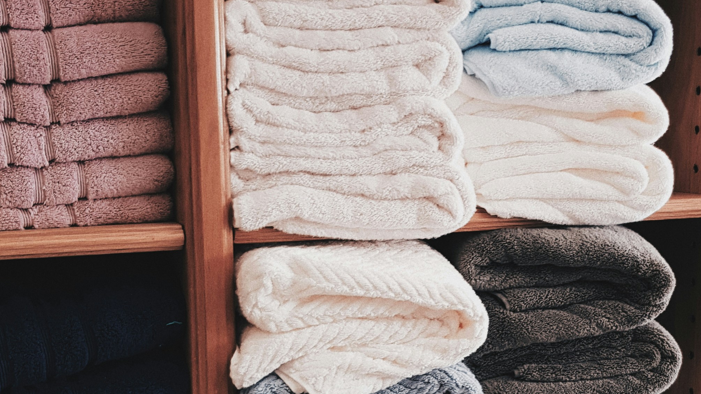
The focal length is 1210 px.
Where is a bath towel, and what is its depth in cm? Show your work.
Location: (352, 318)
Edge pixels: (248, 321), (485, 310)
Span in the image = √((485 − 248)² + (321 − 310)²) = 237 px
Real span ≈ 31.3 cm
Distance from the camera = focal length × real span ÷ span in the image = 1210 × 31.3 ÷ 237 = 159.8 cm
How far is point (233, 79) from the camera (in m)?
1.59
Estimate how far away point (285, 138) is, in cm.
162.1
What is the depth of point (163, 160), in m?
1.61
